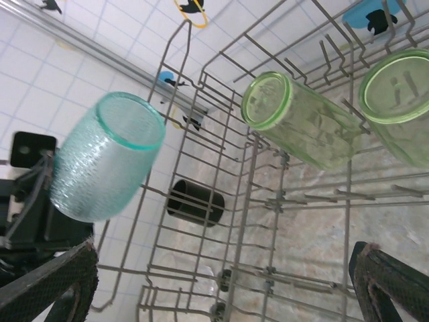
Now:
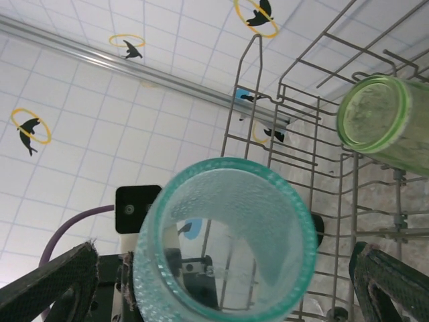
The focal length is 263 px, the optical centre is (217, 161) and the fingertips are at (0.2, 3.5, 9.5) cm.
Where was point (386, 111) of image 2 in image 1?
[276, 99]
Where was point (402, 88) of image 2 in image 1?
[288, 83]
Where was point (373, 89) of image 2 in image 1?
[269, 81]
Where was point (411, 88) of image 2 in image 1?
[293, 84]
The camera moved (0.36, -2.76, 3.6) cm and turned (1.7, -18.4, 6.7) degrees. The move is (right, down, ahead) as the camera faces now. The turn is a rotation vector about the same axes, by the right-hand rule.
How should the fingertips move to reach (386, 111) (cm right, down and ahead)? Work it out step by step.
In image 1: (276, 99)
Lens distortion: small
Corrected for the turn = (276, 99) rotated by (-1.7, 18.4, -6.7) degrees = (365, 87)
Disparity in y = 87 − 111 = -24 px
Pixels from centre = 87 − 161 = -74 px
Depth = (focal length × move down − pixels from centre × move ahead) / disparity = (263 × (-2.76) − (-74) × 3.6) / (-24) = (-725.88 − (-266.4)) / (-24) = -459.48 / (-24) = 19.1 cm
Right of the camera ≈ 12.4 cm
Down from the camera ≈ -3.7 cm
Offset = (right, down, depth) − fingertips = (12.4, -3.7, 19.1) − (0.2, 3.5, 9.5) = (12.2, -7.2, 9.6) cm
If I closed now, would that point be between the fingertips? no
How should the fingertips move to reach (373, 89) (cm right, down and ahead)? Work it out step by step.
In image 1: (269, 81)
Lens distortion: small
Corrected for the turn = (269, 81) rotated by (-1.7, 18.4, -6.7) degrees = (354, 69)
Disparity in y = 69 − 89 = -20 px
Pixels from centre = 69 − 161 = -92 px
Depth = (focal length × move down − pixels from centre × move ahead) / disparity = (263 × (-2.76) − (-92) × 3.6) / (-20) = (-725.88 − (-331.2)) / (-20) = -394.68 / (-20) = 19.7 cm
Right of the camera ≈ 11.8 cm
Down from the camera ≈ -5.5 cm
Offset = (right, down, depth) − fingertips = (11.8, -5.5, 19.7) − (0.2, 3.5, 9.5) = (11.6, -9.0, 10.2) cm
If I closed now, would that point be between the fingertips? no
